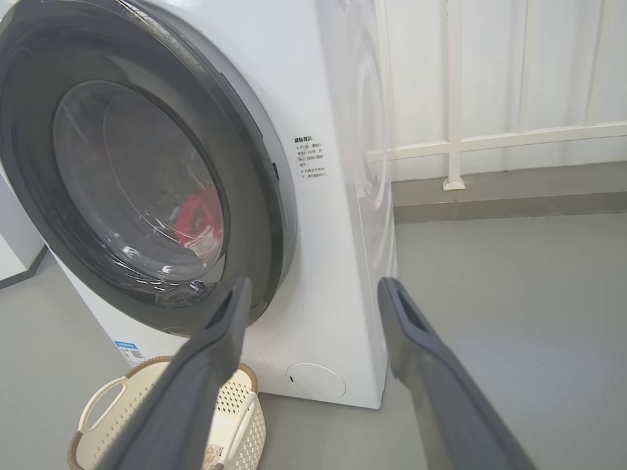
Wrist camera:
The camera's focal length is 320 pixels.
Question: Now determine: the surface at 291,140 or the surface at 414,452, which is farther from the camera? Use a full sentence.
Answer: Seen from the camera, of the surface at 291,140 and the surface at 414,452 the further one is the surface at 414,452.

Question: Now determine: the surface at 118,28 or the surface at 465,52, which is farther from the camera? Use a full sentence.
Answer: Seen from the camera, of the surface at 118,28 and the surface at 465,52 the further one is the surface at 465,52.

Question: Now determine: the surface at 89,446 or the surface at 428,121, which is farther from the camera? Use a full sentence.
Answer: Seen from the camera, of the surface at 89,446 and the surface at 428,121 the further one is the surface at 428,121.

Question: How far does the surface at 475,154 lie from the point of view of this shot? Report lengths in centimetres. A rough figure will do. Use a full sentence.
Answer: From where the picture was taken, the surface at 475,154 is about 109cm away.

